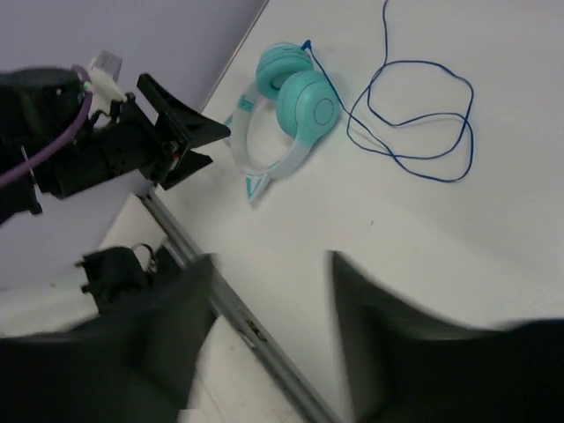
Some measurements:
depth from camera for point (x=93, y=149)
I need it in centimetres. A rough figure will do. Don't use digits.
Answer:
Thirty-six centimetres
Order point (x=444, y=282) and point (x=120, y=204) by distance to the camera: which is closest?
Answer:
Point (x=444, y=282)
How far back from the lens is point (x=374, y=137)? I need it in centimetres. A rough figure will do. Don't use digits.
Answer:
Forty-three centimetres
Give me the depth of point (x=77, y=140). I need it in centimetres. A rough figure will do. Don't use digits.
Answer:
Thirty-four centimetres
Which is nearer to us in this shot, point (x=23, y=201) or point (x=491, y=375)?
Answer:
Point (x=491, y=375)
